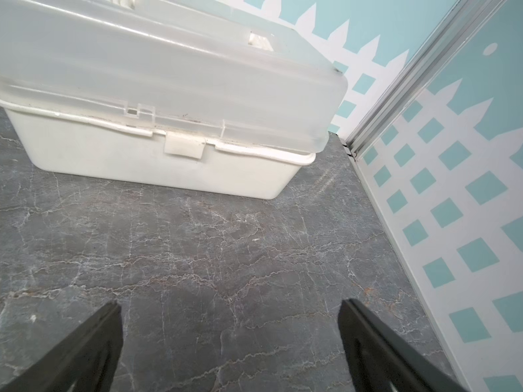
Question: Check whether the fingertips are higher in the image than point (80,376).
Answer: Yes

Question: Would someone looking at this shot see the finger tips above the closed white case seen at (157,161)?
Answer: No

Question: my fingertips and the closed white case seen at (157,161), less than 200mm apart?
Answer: Yes

